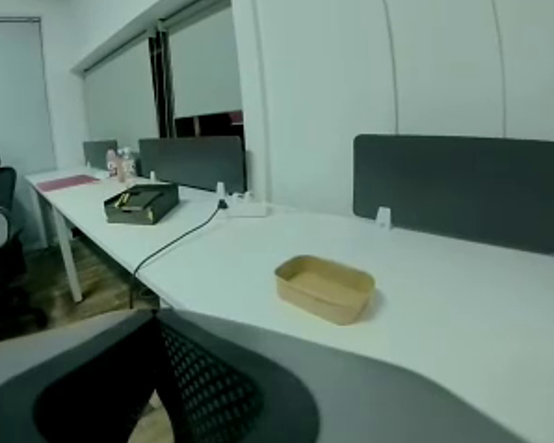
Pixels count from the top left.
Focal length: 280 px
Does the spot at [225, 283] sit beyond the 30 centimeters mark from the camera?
yes
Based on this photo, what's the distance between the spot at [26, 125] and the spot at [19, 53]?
The segment joining the spot at [26, 125] and the spot at [19, 53] has a length of 75.2 centimeters.
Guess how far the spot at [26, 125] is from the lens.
As far as I can tell, the spot at [26, 125] is 176.7 centimeters from the camera.
